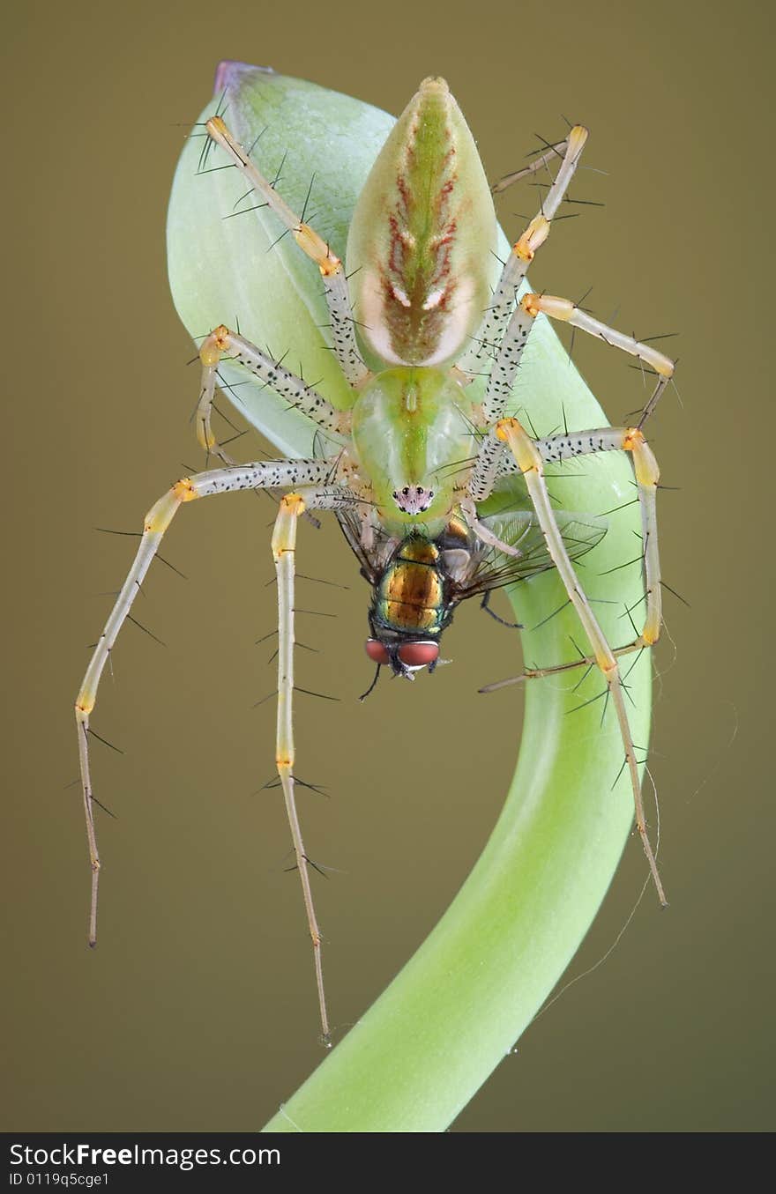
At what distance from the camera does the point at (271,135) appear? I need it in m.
0.097

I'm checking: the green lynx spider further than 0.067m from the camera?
yes

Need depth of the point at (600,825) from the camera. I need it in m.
0.096

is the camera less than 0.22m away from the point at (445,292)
yes

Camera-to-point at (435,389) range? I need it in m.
0.096

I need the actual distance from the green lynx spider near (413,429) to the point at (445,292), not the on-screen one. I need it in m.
0.007

